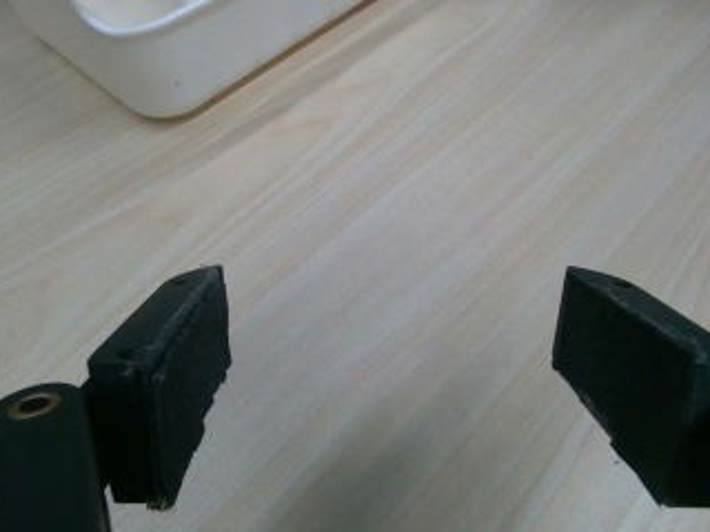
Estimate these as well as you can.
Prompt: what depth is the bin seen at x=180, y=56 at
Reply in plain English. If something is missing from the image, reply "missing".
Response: The distance from the camera to the bin seen at x=180, y=56 is 19.2 centimetres.

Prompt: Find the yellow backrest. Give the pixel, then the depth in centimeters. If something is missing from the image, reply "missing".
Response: missing

